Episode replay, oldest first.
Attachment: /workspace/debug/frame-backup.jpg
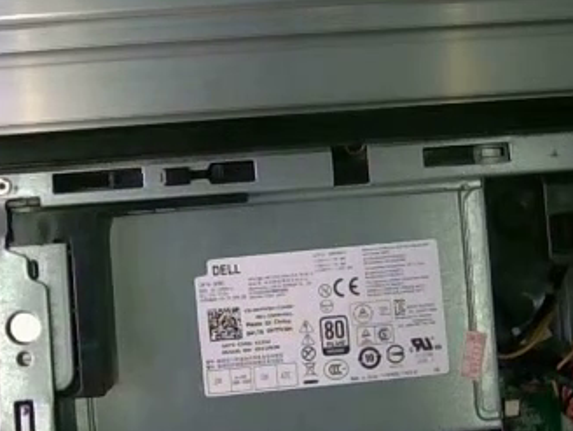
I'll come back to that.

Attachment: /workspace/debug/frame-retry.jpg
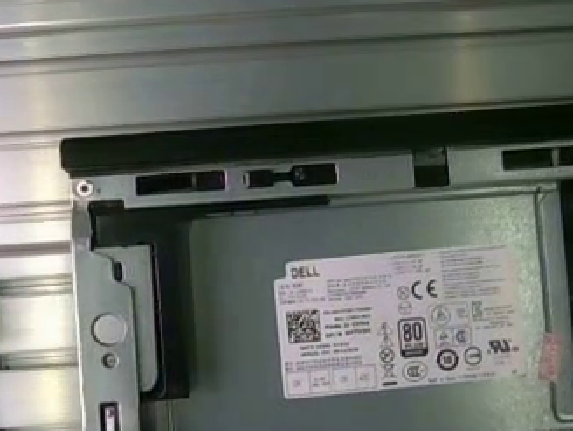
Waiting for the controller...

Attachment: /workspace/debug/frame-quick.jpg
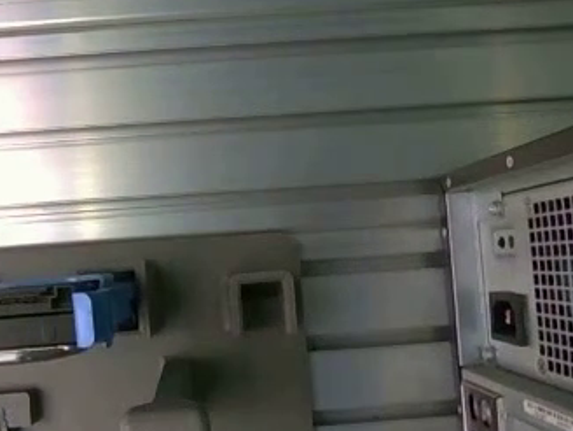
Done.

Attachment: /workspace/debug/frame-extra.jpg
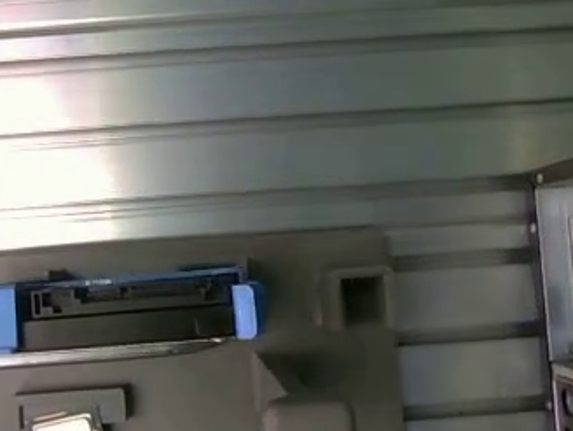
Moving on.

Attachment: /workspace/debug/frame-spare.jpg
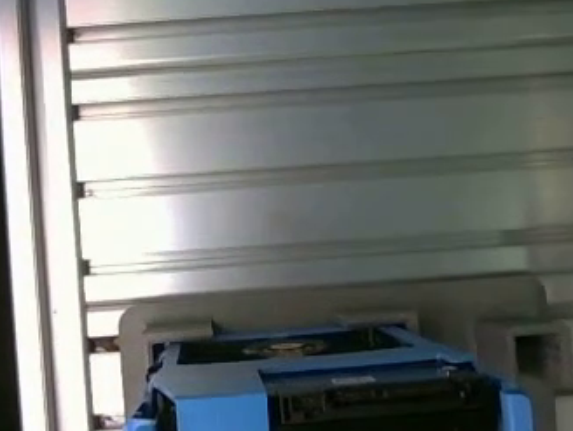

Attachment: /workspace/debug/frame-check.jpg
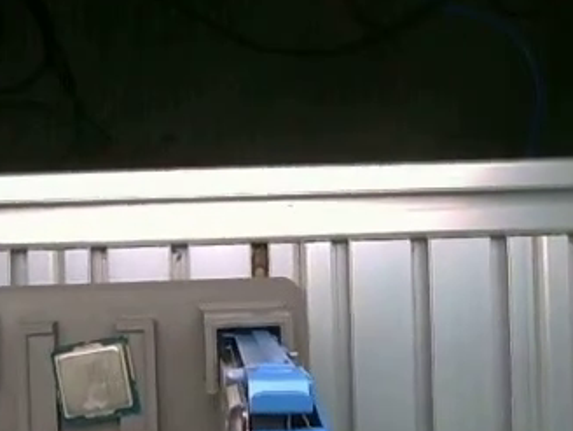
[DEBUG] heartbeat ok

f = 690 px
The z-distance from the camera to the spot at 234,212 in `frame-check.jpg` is 0.341m.
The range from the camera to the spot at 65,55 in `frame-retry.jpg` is 0.369m.
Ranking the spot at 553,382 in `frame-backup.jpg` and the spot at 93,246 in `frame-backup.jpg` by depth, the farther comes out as the spot at 553,382 in `frame-backup.jpg`.
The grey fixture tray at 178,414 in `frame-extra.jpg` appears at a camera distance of 0.350m.
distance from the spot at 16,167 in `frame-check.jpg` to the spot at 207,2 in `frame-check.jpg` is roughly 0.421m
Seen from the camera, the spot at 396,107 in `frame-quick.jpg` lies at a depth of 0.385m.
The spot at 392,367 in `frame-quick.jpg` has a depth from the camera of 0.374m.
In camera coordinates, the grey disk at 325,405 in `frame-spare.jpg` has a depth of 0.200m.
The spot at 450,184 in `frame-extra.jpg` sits 0.385m from the camera.
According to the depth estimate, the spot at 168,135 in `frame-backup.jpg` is 0.204m from the camera.
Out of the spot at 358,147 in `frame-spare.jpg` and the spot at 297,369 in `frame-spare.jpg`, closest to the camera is the spot at 297,369 in `frame-spare.jpg`.
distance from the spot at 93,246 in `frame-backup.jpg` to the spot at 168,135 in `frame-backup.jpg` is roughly 0.040m
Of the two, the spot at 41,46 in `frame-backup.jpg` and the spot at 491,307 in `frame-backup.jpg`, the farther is the spot at 41,46 in `frame-backup.jpg`.
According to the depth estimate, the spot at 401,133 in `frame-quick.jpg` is 0.384m from the camera.
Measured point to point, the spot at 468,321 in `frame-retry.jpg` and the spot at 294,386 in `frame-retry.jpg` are 0.059m apart.
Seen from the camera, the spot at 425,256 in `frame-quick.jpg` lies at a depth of 0.381m.
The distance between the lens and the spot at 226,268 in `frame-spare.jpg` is 0.351m.
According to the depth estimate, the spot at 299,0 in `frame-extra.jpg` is 0.381m from the camera.
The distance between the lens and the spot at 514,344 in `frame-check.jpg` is 0.355m.
